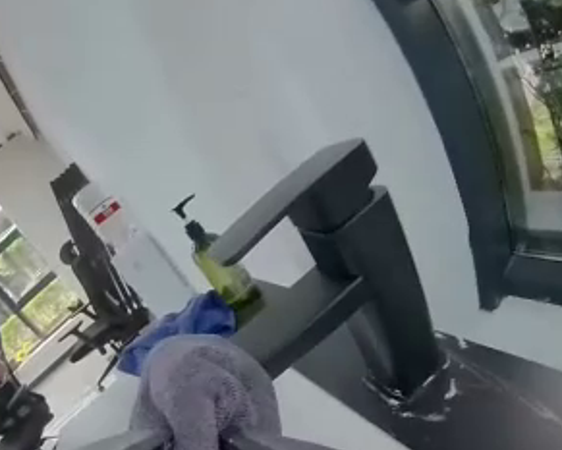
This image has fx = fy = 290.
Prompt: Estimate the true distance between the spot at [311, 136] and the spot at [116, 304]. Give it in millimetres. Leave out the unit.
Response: 2253

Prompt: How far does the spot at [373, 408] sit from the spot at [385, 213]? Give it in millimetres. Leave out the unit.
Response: 153

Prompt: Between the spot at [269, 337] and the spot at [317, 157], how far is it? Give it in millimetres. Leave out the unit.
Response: 104

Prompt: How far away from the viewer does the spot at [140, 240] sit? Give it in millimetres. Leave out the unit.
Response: 1694

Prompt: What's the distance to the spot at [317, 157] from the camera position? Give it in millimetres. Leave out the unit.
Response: 172

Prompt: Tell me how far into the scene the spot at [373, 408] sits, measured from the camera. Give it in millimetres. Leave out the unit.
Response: 205

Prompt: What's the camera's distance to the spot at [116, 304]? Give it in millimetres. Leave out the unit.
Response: 2037

